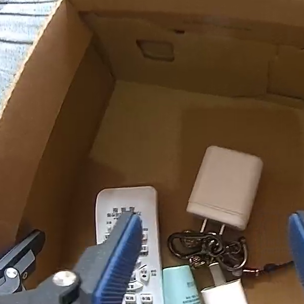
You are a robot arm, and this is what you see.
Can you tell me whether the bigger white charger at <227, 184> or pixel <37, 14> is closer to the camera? The bigger white charger at <227, 184> is nearer the lens.
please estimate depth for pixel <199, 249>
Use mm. Its depth is about 210mm.
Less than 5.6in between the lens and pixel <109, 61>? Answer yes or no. No
